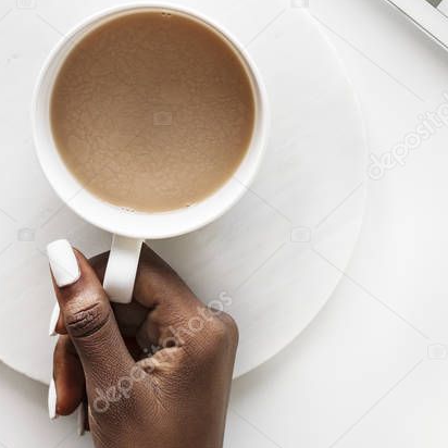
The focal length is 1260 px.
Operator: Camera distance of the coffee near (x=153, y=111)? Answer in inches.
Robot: 20.5 in
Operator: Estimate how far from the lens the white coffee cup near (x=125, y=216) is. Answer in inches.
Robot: 20.2 in
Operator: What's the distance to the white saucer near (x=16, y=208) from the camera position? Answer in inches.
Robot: 21.1 in
